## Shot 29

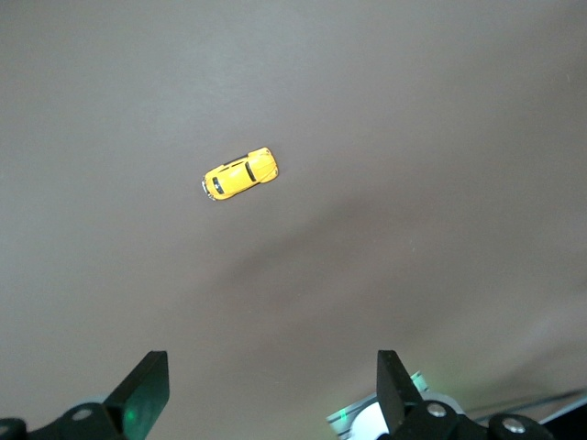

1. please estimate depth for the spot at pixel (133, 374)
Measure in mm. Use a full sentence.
In this image, the depth of the spot at pixel (133, 374) is roughly 129 mm.
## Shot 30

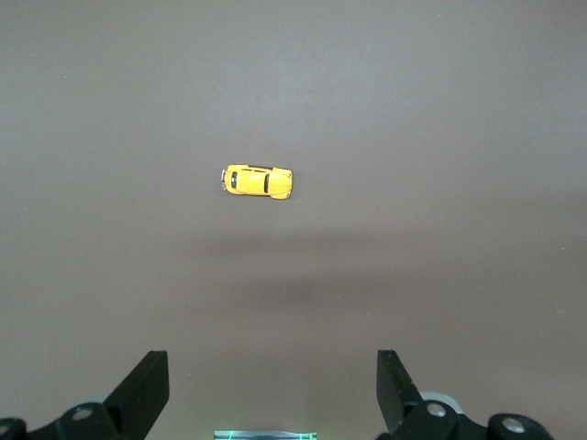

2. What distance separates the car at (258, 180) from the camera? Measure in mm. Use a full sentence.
The car at (258, 180) has a depth from the camera of 534 mm.
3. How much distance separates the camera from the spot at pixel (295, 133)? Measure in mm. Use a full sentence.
The camera is separated from the spot at pixel (295, 133) by 553 mm.
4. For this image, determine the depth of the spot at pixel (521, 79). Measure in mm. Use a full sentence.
The z-distance from the camera to the spot at pixel (521, 79) is 530 mm.
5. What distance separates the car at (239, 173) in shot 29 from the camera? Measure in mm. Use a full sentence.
By my estimate, the car at (239, 173) in shot 29 is 493 mm from the camera.
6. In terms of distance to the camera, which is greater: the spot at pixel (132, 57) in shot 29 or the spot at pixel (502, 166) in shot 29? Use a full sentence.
Of the spot at pixel (132, 57) in shot 29 and the spot at pixel (502, 166) in shot 29, the one sitting further away is the spot at pixel (502, 166) in shot 29.
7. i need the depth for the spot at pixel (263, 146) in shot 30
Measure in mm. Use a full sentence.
The distance from the camera to the spot at pixel (263, 146) in shot 30 is 559 mm.
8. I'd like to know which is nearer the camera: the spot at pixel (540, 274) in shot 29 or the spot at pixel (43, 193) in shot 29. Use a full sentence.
Of the spot at pixel (540, 274) in shot 29 and the spot at pixel (43, 193) in shot 29, the shallower in depth is the spot at pixel (43, 193) in shot 29.
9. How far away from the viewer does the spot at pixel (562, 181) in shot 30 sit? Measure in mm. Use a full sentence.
The estimated depth of the spot at pixel (562, 181) in shot 30 from the camera is 562 mm.
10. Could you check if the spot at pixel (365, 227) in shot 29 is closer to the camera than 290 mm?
no
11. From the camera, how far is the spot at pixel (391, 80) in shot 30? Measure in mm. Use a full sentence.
The spot at pixel (391, 80) in shot 30 sits 534 mm from the camera.
